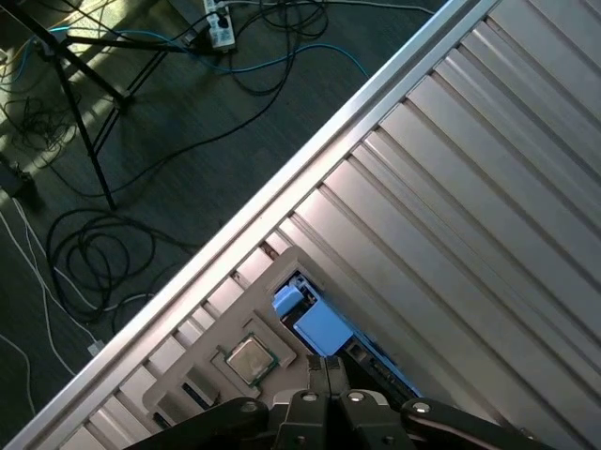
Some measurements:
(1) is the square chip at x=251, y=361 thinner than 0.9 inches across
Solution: No
